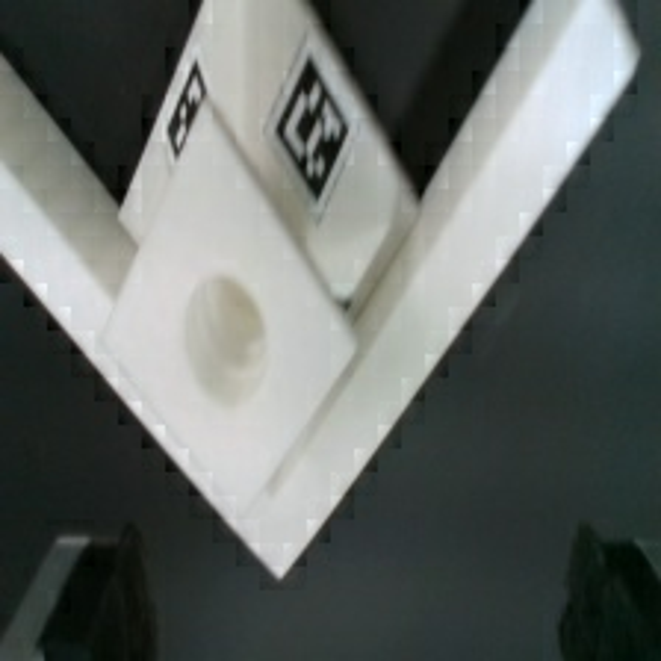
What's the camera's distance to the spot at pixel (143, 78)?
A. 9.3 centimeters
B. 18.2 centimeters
B

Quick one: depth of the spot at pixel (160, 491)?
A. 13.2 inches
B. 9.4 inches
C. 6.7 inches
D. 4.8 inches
B

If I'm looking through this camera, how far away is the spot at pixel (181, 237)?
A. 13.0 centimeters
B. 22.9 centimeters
A

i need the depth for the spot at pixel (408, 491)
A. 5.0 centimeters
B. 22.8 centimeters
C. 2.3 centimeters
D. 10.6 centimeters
B

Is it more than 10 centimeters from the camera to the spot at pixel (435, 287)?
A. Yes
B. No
A

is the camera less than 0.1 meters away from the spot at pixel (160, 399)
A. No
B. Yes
A

